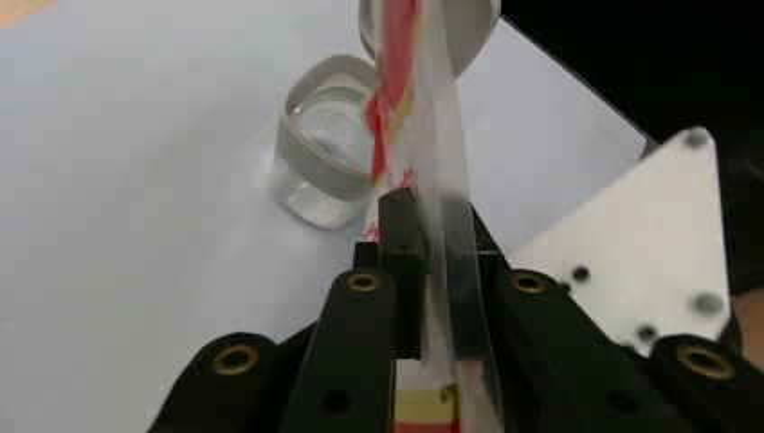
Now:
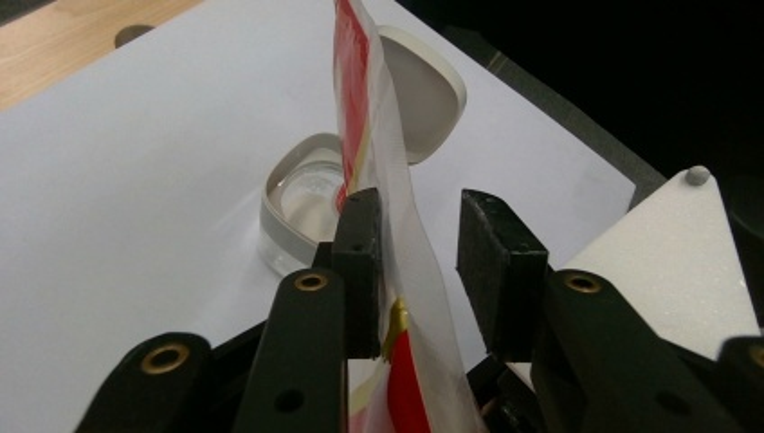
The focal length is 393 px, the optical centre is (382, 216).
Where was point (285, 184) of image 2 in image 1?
[302, 111]
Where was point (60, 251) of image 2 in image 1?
[65, 180]
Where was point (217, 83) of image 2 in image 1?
[223, 15]
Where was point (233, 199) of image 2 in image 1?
[243, 134]
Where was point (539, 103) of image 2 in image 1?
hidden
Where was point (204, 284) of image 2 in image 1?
[216, 218]
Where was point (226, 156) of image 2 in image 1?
[234, 90]
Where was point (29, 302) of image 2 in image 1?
[37, 229]
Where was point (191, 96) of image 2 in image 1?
[197, 27]
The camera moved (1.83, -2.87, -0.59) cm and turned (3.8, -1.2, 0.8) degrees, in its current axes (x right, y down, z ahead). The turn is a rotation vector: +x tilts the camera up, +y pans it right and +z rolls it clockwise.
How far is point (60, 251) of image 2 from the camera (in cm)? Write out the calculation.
Same point in image 1: (65, 180)
Lens distortion: small
Corrected for the turn = (65, 180) rotated by (-3.8, 1.2, -0.8) degrees = (79, 211)
Parallax in y = 211 − 251 = -40 px
Pixels from centre = 211 − 216 = -5 px
Depth = (focal length × move down − pixels from centre × move ahead) / parallax = (393 × (-2.87) − (-5) × (-0.59)) / (-40) = (-1127.91 − 2.95) / (-40) = -1130.86 / (-40) = 28.3 cm
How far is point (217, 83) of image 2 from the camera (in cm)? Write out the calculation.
Same point in image 1: (223, 15)
Lens distortion: small
Corrected for the turn = (223, 15) rotated by (-3.8, 1.2, -0.8) degrees = (235, 50)
Parallax in y = 50 − 83 = -33 px
Pixels from centre = 50 − 216 = -166 px
Depth = (focal length × move down − pixels from centre × move ahead) / parallax = (393 × (-2.87) − (-166) × (-0.59)) / (-33) = (-1127.91 − 97.94) / (-33) = -1225.85 / (-33) = 37.1 cm
